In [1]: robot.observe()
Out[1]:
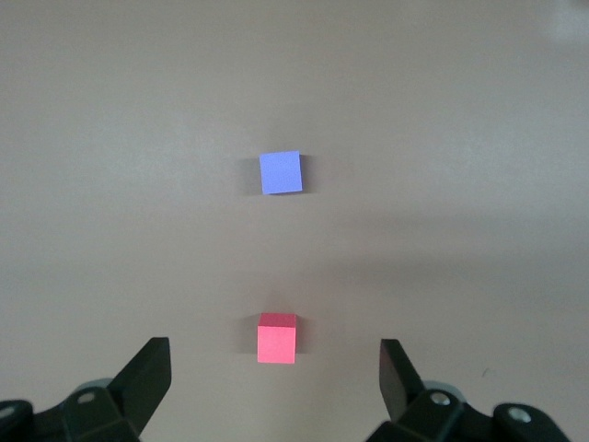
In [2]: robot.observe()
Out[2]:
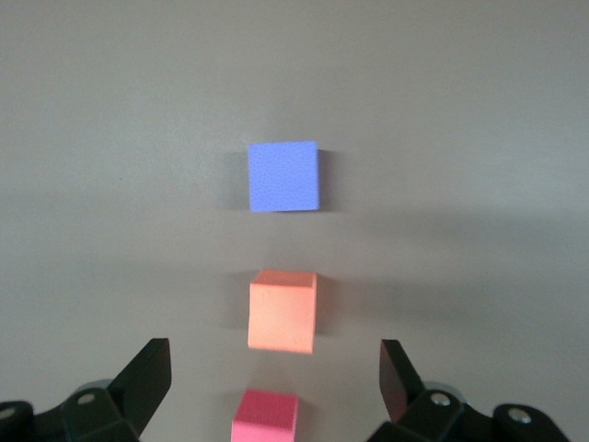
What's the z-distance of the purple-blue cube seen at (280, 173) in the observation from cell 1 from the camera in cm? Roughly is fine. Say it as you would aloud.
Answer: fifty-four centimetres
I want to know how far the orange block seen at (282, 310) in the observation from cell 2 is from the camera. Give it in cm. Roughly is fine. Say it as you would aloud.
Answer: thirty-three centimetres
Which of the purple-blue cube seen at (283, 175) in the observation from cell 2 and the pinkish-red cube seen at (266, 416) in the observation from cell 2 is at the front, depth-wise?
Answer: the purple-blue cube
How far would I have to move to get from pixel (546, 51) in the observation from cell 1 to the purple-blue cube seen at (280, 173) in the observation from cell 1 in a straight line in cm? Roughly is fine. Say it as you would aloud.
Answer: forty-eight centimetres
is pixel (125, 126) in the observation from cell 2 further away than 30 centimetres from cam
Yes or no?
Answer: yes
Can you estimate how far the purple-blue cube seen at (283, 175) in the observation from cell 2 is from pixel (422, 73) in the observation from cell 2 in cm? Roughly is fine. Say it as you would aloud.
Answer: eighteen centimetres
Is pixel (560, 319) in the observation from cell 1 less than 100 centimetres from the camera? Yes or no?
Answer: yes
